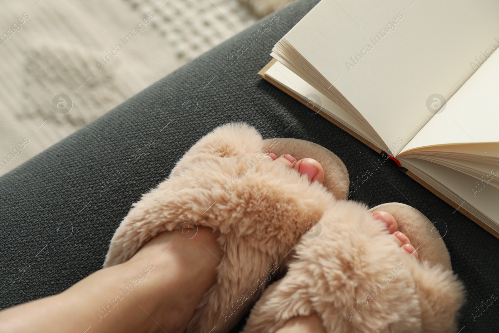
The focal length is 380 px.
How far is the beige slipper footbed at column 419, row 233 from me, looking through this camera? Reply in plain English.
15 inches or so.
